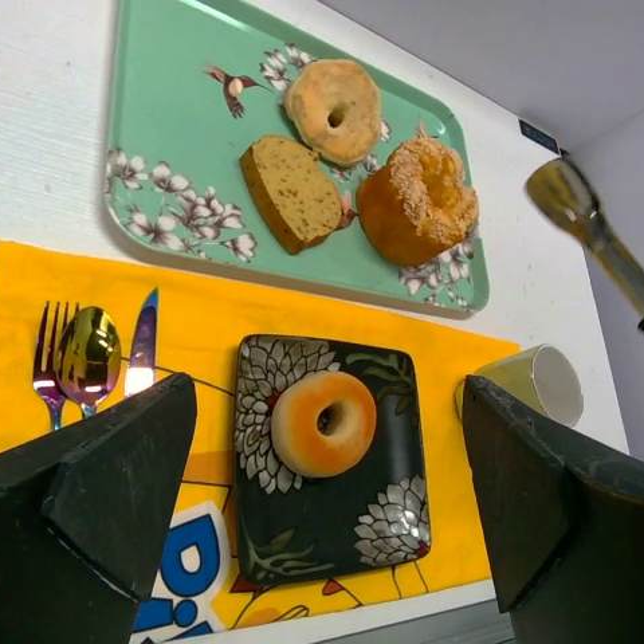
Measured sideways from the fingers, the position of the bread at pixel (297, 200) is 4.2 cm to the left.
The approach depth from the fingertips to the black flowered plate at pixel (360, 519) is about 7.8 cm.
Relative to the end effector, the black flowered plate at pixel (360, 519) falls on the right.
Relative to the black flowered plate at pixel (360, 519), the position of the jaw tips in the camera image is higher.
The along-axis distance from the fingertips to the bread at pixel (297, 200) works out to 32.5 cm.
